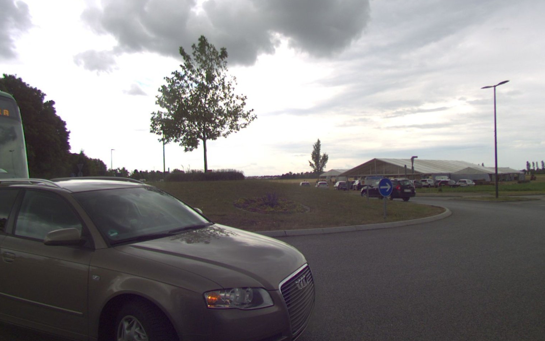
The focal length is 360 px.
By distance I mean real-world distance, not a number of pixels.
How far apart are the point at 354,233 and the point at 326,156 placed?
30554 millimetres

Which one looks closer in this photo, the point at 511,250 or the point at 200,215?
the point at 200,215

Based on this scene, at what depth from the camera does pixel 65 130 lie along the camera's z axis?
53277 millimetres

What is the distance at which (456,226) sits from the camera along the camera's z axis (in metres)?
10.3

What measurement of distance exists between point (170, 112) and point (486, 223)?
14.2 meters

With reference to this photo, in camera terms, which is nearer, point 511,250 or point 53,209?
point 53,209

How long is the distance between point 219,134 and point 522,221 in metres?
15.4

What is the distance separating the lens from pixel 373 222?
10.9m

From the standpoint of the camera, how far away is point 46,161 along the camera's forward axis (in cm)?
4609

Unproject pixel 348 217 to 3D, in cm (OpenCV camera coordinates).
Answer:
(244, 145, 1162)

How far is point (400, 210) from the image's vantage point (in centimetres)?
1360

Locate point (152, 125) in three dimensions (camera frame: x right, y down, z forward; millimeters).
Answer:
(-6215, -2248, 18569)

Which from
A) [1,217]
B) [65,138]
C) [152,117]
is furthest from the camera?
[65,138]

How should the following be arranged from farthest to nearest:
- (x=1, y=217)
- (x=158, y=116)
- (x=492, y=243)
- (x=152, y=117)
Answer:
(x=158, y=116)
(x=152, y=117)
(x=492, y=243)
(x=1, y=217)

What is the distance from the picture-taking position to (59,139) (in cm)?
5149

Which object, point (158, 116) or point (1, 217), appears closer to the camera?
point (1, 217)

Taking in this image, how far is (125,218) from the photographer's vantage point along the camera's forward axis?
4.01 metres

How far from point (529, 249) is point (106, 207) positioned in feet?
24.5

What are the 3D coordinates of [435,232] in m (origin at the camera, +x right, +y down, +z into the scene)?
(4.10, 1.53, 9.15)

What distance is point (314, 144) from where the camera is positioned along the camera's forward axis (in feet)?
128

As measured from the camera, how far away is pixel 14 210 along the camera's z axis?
10.2 ft

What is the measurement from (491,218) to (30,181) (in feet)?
46.1

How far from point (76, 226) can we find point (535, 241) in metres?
8.82
